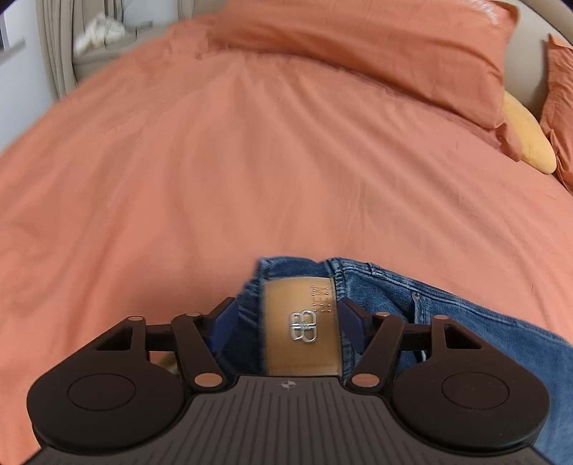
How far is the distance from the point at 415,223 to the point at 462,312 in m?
0.12

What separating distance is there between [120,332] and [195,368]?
0.126 feet

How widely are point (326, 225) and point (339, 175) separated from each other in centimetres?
7.2

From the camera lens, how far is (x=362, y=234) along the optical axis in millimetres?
263

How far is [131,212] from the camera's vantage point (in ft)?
0.81

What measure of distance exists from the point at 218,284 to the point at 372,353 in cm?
16.5

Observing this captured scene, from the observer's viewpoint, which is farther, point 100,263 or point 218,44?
point 218,44

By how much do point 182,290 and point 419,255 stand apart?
233 millimetres

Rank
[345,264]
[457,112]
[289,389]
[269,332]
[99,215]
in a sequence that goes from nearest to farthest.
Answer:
[289,389] < [269,332] < [345,264] < [99,215] < [457,112]

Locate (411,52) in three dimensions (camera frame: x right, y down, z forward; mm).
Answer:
(238, -370, 373)

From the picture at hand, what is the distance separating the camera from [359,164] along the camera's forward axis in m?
0.31

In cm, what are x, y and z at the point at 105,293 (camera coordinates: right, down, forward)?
(-16.5, 4.3, 20.2)

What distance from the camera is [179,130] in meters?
0.31

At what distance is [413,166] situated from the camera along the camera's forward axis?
12.68 inches

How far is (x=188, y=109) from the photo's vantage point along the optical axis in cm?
33.4

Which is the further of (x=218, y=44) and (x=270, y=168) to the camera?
(x=218, y=44)

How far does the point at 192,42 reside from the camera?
0.47 metres

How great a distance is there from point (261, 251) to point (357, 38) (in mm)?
458

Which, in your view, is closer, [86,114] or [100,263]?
[100,263]

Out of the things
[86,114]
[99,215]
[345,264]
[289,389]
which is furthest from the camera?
[86,114]

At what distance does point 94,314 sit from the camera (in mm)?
192

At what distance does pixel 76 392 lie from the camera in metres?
0.04

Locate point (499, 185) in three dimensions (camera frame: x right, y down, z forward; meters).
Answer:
(0.356, -0.101, 0.339)
